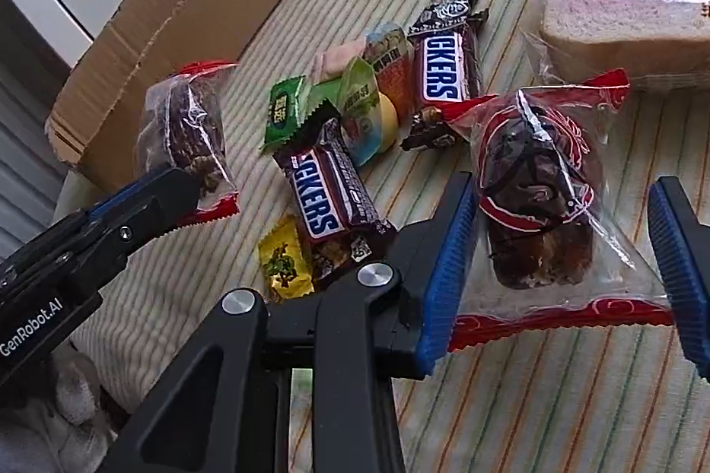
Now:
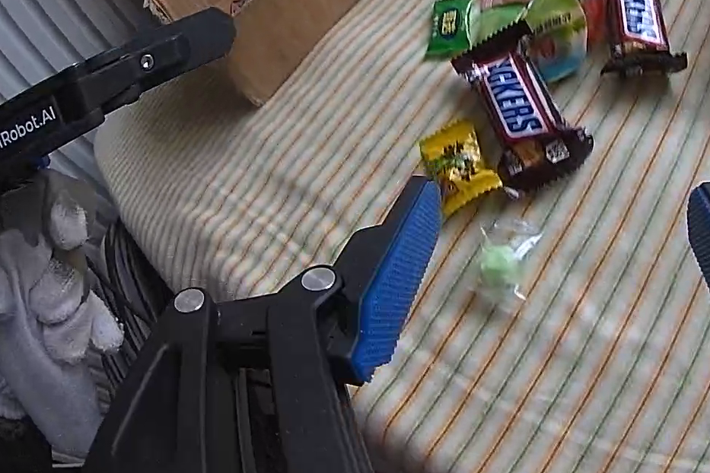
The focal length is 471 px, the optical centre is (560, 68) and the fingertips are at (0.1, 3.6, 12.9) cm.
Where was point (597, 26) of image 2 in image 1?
[408, 90]
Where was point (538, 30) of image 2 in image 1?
[343, 108]
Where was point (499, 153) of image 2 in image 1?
[310, 256]
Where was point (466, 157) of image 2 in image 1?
[286, 260]
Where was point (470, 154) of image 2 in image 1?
[291, 257]
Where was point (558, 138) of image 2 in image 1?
[358, 235]
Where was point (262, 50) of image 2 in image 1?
[124, 164]
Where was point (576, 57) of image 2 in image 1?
[377, 135]
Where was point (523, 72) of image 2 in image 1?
[323, 163]
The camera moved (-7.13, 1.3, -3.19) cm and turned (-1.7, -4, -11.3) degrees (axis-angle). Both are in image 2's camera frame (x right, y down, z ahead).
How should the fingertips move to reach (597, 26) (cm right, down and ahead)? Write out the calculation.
Same point in image 1: (408, 90)
Lens distortion: small
With the camera's turn undone = (408, 90) rotated by (1.7, 4, 11.3) degrees = (443, 49)
Disparity in x = 443 - 597 = -154 px
Pixels from centre = 443 - 560 = -117 px
Depth = (focal length · move right - pixels from centre · move ahead) / disparity = (471 · (-7.13) - (-117) · (-3.19)) / (-154) = (-3358.23 - 373.23) / (-154) = -3731.46 / (-154) = 24.2 cm
Right of the camera = (x - centre x) · depth / focal length = (597 - 560) · 24.2 / 471 = 1.9 cm
Down from the camera = (y - centre y) · depth / focal length = (26 - 68) · 24.2 / 471 = -2.2 cm
From the fingertips = (right, down, depth) - fingertips = (1.9, -2.2, 24.2) - (0.1, 3.6, 12.9) = (1.8, -5.8, 11.3) cm
Is that point where the fingertips would close? no
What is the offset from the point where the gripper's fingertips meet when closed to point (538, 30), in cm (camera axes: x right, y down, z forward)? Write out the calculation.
Same point in image 1: (343, 108)
Lens distortion: too large to triangulate
Depth ≈ 22.6 cm
Right of the camera = (x - centre x) · depth / focal length = (538 - 560) · 22.6 / 471 = -1.1 cm
Down from the camera = (y - centre y) · depth / focal length = (30 - 68) · 22.6 / 471 = -1.8 cm
From the fingertips = (right, down, depth) - fingertips = (-1.1, -1.8, 22.6) - (0.1, 3.6, 12.9) = (-1.2, -5.4, 9.7) cm
Is that point where the fingertips would close? no
